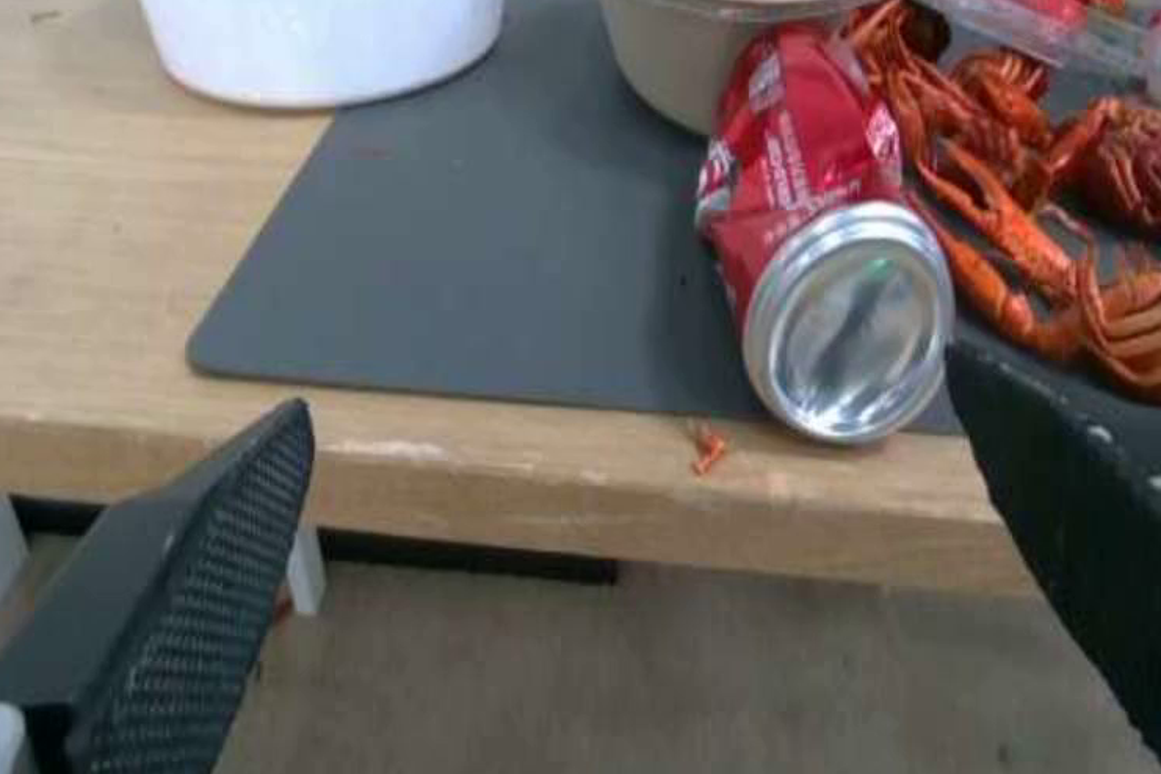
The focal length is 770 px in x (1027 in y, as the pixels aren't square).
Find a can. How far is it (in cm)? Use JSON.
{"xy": [835, 273], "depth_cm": 18.8}
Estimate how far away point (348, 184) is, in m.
0.320
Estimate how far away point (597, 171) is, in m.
0.330
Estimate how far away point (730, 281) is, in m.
0.214
